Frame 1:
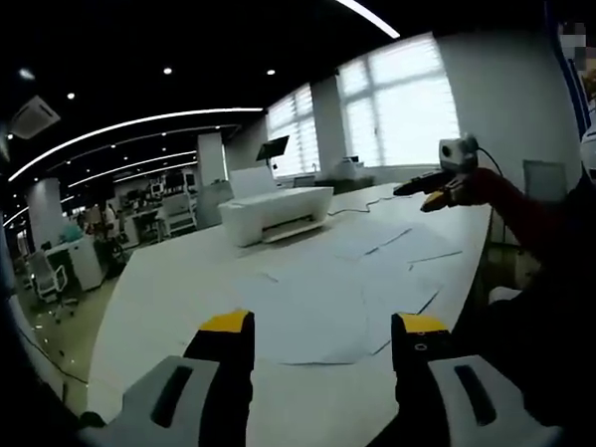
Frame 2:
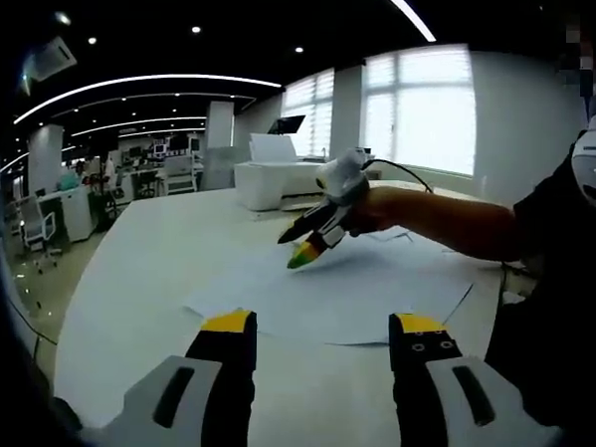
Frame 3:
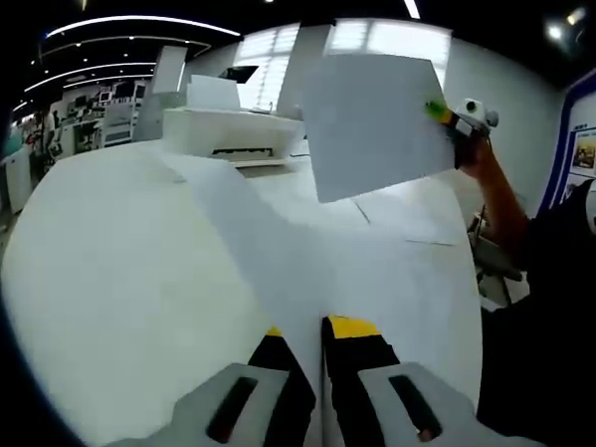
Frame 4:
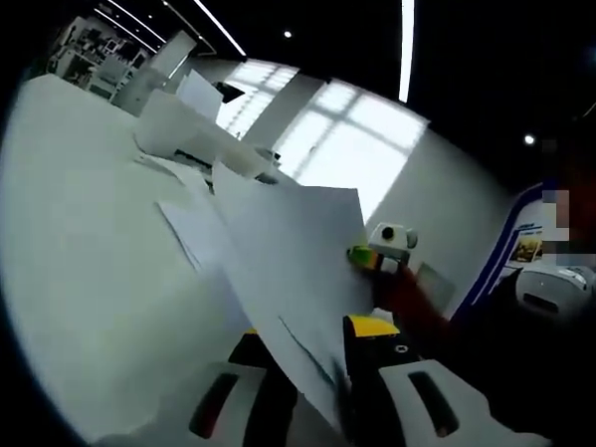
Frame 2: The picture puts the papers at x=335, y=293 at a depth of two hundred sixty-nine millimetres.
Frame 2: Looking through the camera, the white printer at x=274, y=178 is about six hundred five millimetres away.
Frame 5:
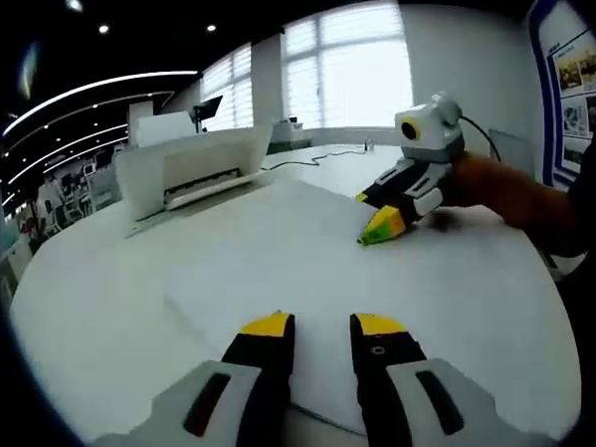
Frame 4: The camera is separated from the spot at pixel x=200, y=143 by four hundred eighty-six millimetres.
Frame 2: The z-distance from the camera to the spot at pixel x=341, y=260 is three hundred sixty-one millimetres.
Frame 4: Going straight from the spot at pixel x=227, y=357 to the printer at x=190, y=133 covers four hundred sixty millimetres.
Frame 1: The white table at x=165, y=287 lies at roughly four hundred fifty-four millimetres from the camera.
